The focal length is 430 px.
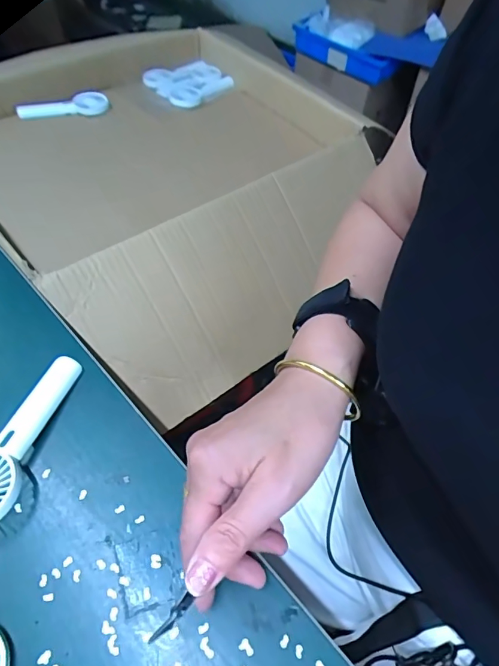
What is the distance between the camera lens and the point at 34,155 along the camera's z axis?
0.73 meters

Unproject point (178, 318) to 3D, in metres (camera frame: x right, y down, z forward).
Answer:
(-0.082, -0.016, 0.495)

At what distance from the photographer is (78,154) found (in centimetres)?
76.0

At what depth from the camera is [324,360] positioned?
0.892 feet

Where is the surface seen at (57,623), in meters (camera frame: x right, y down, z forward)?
(-0.121, 0.182, 0.272)

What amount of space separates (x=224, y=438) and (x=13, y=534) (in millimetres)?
183

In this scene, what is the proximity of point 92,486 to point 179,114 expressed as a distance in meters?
0.66

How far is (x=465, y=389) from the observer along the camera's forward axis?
273 mm

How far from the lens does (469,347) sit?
267 mm

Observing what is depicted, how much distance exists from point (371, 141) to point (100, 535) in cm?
64.5

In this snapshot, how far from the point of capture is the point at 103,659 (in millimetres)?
262

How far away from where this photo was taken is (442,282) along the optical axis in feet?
0.85

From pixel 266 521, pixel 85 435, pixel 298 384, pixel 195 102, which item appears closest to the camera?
pixel 266 521

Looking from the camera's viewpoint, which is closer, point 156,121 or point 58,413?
point 58,413

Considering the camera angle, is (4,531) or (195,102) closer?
(4,531)

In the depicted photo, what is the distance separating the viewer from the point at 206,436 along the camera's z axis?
249mm

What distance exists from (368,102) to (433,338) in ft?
5.04

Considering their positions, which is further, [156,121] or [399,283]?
[156,121]

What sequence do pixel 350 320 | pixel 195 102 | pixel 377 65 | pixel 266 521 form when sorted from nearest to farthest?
pixel 266 521 < pixel 350 320 < pixel 195 102 < pixel 377 65

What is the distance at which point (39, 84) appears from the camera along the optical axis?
2.427ft

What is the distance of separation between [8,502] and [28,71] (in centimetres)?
71.7

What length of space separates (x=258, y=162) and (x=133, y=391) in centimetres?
70.2

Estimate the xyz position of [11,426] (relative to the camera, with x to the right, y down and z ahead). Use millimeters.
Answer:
(-177, 70, 322)
